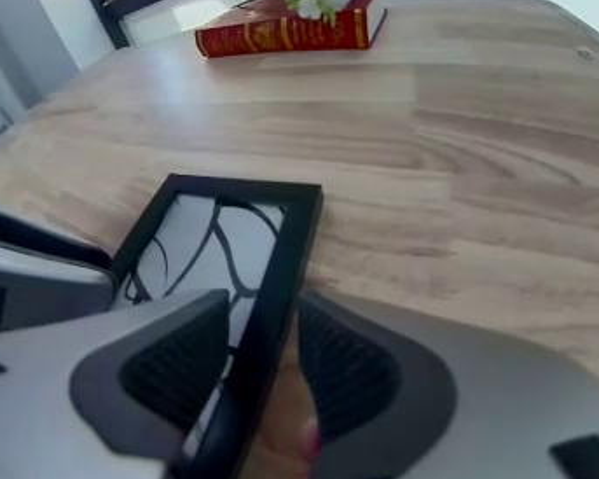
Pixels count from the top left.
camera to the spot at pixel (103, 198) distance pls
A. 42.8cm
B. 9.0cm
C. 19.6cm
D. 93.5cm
C
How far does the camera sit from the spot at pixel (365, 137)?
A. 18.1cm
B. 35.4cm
A
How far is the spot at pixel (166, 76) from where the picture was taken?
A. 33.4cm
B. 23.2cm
A
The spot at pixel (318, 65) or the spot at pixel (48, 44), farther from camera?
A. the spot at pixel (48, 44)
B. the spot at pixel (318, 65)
A
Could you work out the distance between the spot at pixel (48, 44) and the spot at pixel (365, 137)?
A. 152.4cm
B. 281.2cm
A
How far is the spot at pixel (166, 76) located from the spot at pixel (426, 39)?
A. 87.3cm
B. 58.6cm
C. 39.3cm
C
